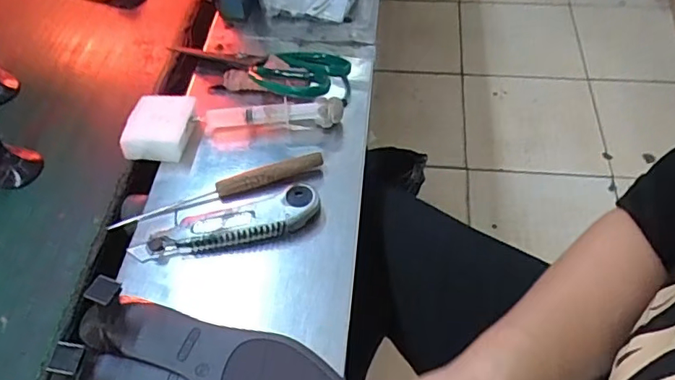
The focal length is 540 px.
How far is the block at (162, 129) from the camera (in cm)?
52.6
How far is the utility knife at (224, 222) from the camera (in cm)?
46.3
